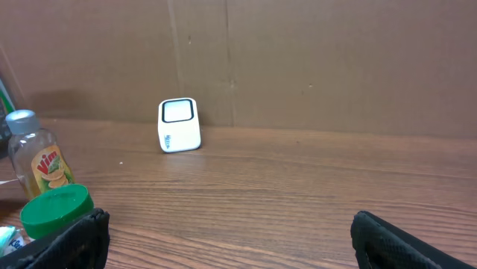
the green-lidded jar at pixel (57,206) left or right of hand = left
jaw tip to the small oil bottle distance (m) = 0.363
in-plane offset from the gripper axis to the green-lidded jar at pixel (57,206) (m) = left: 0.201, then down: 0.114
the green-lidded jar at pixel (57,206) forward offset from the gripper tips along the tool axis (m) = 0.137
